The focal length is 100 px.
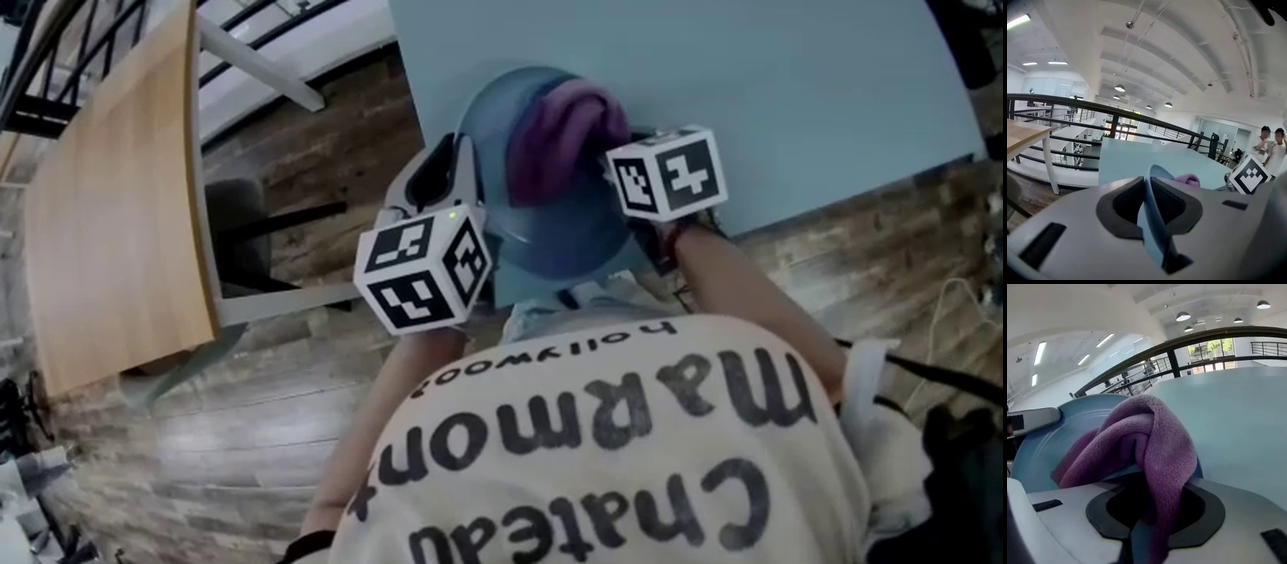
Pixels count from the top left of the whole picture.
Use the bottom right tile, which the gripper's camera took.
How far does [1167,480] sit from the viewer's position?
71 millimetres

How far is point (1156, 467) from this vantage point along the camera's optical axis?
2.95 inches

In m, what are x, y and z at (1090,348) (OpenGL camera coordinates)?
(-2.949, 3.749, -4.028)

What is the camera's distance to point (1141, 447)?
0.289 feet

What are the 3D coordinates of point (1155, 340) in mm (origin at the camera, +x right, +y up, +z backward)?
(379, 4483, -4421)

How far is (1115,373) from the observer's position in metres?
0.997

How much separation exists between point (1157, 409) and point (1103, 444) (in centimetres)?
6.0

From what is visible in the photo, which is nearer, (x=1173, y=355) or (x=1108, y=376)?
(x=1173, y=355)

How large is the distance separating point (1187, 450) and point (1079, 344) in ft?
19.787

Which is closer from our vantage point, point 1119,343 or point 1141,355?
point 1141,355

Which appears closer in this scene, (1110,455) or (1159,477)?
(1159,477)

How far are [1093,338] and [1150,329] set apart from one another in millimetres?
2664

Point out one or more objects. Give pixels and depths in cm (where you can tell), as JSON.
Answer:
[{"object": "plate", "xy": [1044, 452]}, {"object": "cloth", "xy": [1143, 441], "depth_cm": 8.7}]

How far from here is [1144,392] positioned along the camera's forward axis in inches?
137.22

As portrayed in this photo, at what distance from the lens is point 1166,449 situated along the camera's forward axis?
0.078 meters

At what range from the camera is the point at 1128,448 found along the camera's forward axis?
0.315 feet

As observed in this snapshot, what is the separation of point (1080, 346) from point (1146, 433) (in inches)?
240.48

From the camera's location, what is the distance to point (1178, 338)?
58.1 centimetres
